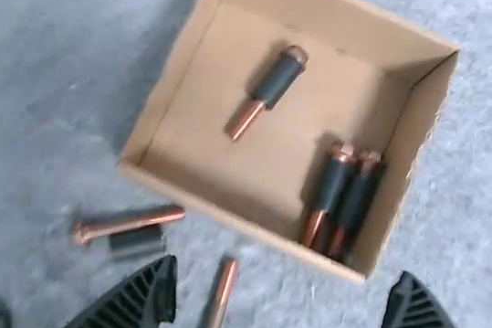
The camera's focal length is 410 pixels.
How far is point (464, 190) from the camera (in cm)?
28.1
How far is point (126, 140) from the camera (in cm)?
28.4
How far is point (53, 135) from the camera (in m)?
0.284
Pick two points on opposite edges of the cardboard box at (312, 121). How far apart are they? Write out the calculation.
Real span ≈ 15.9 cm
Opposite edges: (170, 54), (411, 167)
Span in pixels = √((411 − 170)² + (167 − 54)²) = 266 px
